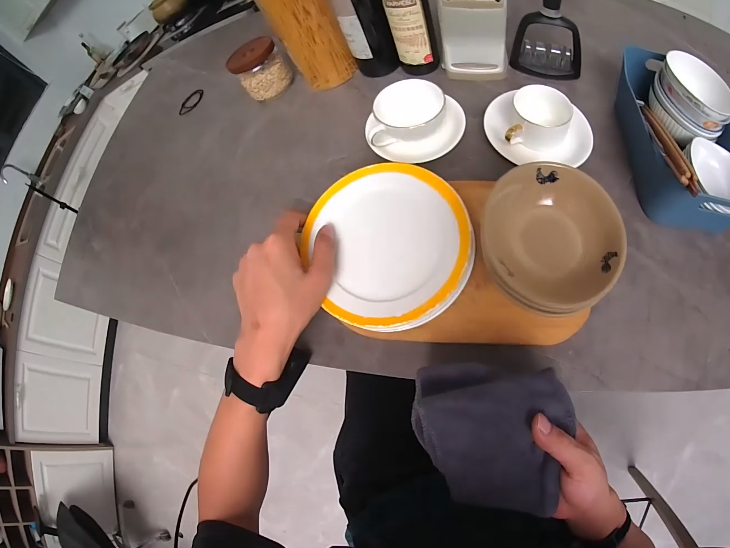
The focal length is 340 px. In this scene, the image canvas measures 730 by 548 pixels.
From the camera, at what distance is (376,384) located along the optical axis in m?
0.520

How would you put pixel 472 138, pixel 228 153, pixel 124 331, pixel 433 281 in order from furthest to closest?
pixel 124 331, pixel 228 153, pixel 472 138, pixel 433 281

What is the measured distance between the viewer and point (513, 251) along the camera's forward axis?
28.7cm

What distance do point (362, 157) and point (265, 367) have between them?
0.305 metres

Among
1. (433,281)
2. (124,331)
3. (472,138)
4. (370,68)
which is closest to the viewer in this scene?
(433,281)

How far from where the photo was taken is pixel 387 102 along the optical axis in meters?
0.395

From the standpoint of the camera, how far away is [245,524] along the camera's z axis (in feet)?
0.968

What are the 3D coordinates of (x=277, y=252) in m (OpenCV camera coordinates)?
(-0.082, -0.020, 0.315)

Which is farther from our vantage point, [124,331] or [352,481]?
[124,331]

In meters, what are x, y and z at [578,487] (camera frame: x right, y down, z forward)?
(0.169, 0.170, 0.195)

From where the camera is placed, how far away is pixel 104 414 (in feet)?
4.885

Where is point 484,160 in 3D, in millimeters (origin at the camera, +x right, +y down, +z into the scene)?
(152, -148, 407)

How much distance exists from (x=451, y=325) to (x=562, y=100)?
0.301 m

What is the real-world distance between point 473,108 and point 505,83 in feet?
0.255

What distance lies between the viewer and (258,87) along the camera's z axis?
51.6 centimetres

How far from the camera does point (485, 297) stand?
337 mm

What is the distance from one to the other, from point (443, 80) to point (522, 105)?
0.168 m

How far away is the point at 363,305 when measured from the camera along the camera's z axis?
1.103ft

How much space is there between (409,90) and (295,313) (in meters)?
0.305

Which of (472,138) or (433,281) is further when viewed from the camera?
(472,138)

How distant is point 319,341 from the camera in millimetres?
385

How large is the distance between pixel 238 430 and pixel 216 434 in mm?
35
